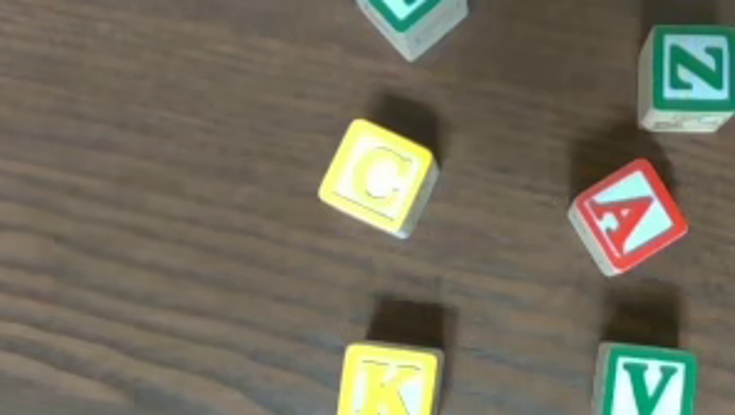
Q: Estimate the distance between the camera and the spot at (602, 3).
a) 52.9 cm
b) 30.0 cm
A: b)
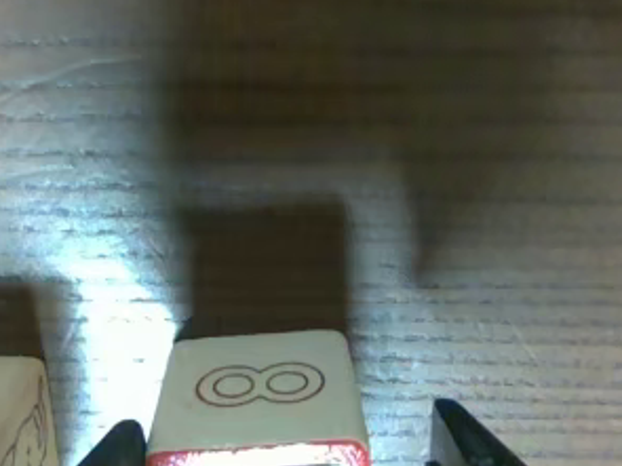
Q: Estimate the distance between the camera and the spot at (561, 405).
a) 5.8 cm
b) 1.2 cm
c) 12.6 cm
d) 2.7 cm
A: c)
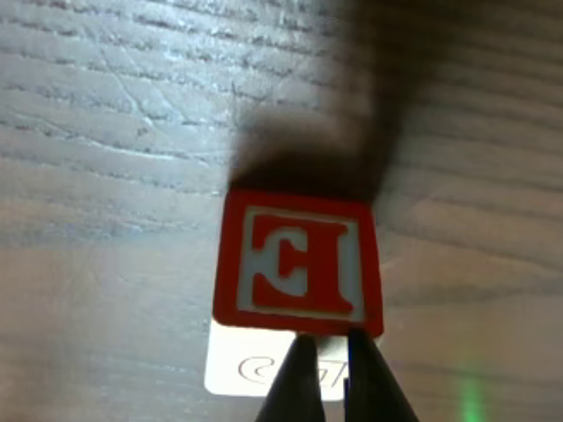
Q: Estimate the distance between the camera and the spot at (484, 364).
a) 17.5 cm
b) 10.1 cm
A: a)
